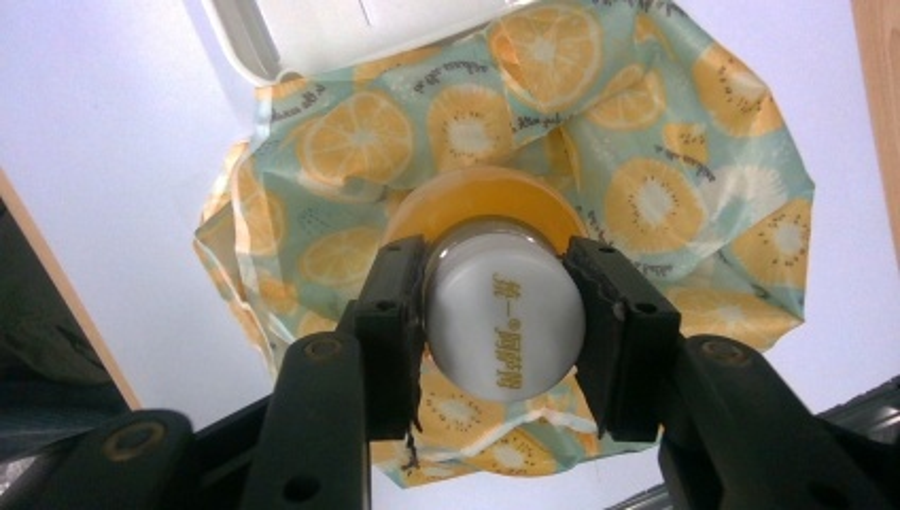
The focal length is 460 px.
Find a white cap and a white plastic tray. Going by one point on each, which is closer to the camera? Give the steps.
White cap: at (504, 311), depth ≈ 8.9 cm
White plastic tray: at (302, 37), depth ≈ 25.1 cm
Compare the depths: 8.9 < 25.1
Answer: white cap
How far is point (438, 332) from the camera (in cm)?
9.1
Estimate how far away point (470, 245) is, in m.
0.09
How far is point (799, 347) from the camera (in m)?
0.33
